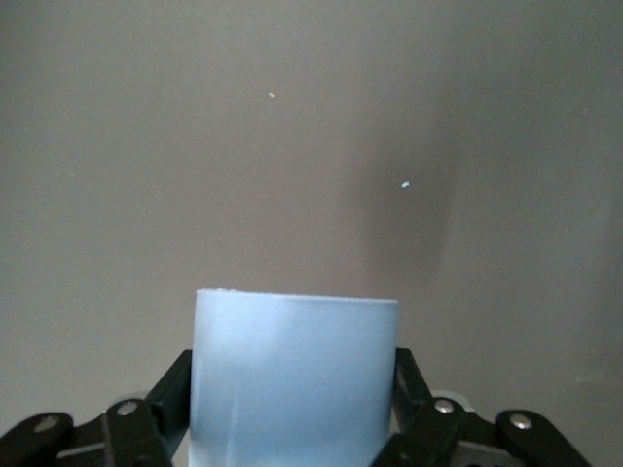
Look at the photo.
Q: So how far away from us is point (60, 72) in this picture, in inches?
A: 14.2in
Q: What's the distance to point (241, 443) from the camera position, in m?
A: 0.112m
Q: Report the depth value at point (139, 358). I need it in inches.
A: 14.4in
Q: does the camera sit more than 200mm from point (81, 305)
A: yep
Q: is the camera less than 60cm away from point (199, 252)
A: yep
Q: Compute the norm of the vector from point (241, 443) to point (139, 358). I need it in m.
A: 0.300m
